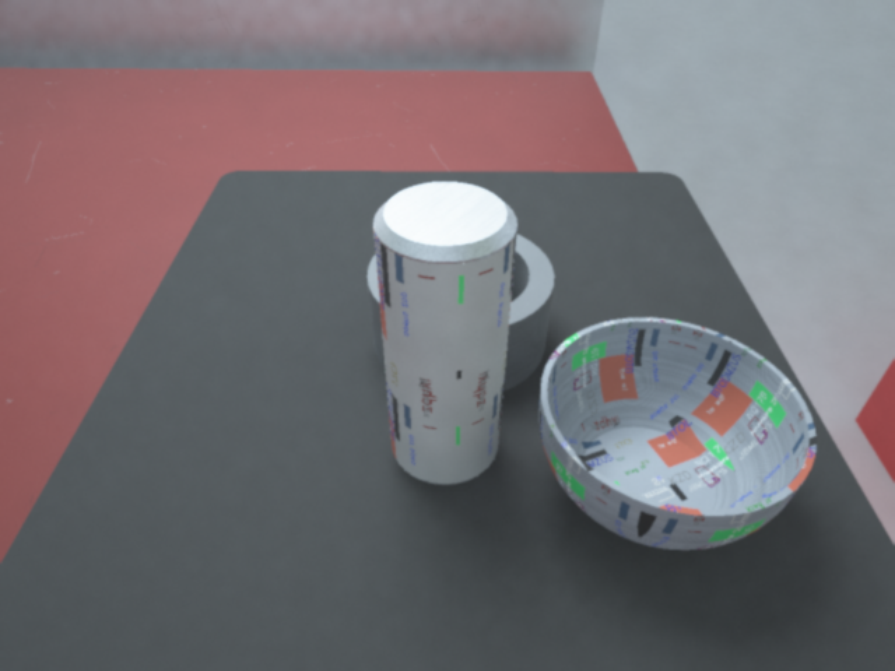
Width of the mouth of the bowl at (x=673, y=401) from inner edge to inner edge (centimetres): 11
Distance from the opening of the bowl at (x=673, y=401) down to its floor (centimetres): 5
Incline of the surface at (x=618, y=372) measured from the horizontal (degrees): 67
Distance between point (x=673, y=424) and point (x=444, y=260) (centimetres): 17
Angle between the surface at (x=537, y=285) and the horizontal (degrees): 1
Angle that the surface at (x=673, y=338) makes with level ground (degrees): 87
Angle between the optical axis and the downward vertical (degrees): 49
